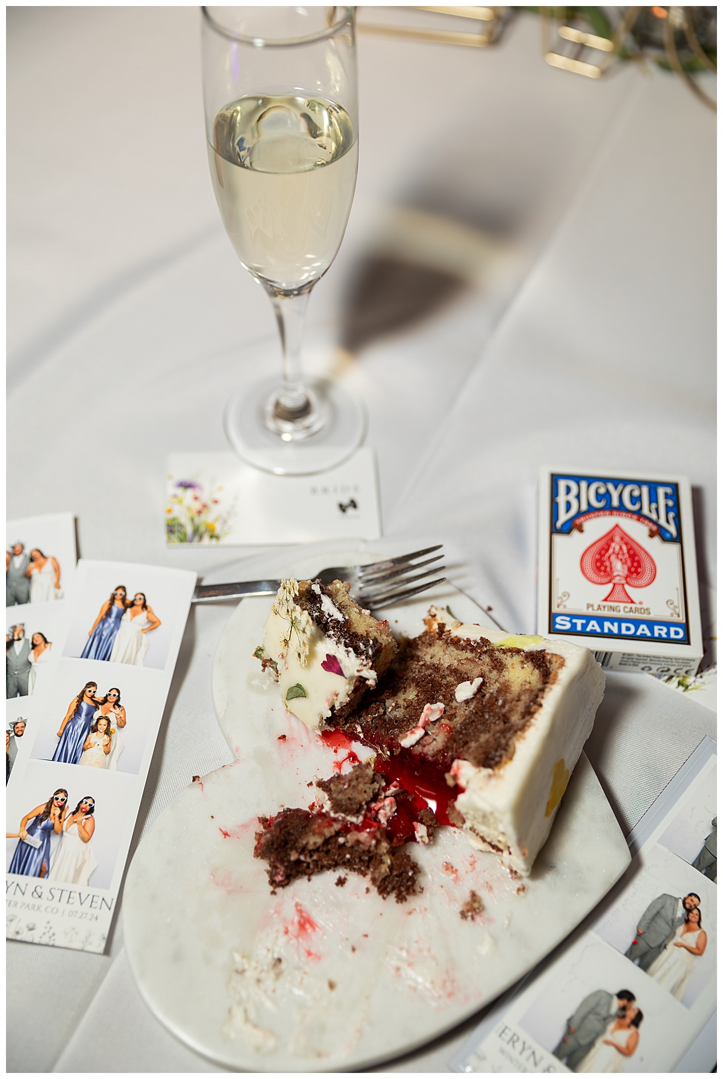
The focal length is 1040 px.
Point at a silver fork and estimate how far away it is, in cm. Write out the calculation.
Position in the image: (359, 578)
Edges: (193, 594), (444, 568)
Apparent size = √((444 - 193)² + (594 - 568)²) = 252 px
True size ≈ 10.4 cm
Depth = focal length · true size / apparent size = 1040 · 10.4 / 252 = 42.9 cm
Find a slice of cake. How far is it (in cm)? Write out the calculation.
Position in the image: (487, 726)
Edges: (402, 644), (560, 797)
Apparent size = √((560 - 402)² + (797 - 644)²) = 220 px
True size ≈ 8.1 cm
Depth = focal length · true size / apparent size = 1040 · 8.1 / 220 = 38.3 cm
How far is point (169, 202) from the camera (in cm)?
56.5
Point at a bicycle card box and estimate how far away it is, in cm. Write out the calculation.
Position in the image: (619, 568)
Edges: (581, 468), (661, 673)
Apparent size = √((661 - 581)² + (673 - 468)²) = 220 px
True size ≈ 9.3 cm
Depth = focal length · true size / apparent size = 1040 · 9.3 / 220 = 44.0 cm
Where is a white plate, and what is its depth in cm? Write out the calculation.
Position in the image: (322, 927)
Edges: (128, 897), (593, 905)
Apparent size = √((593 - 128)² + (905 - 897)²) = 465 px
True size ≈ 16.2 cm
Depth = focal length · true size / apparent size = 1040 · 16.2 / 465 = 36.2 cm
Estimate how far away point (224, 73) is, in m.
0.382
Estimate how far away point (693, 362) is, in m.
0.525
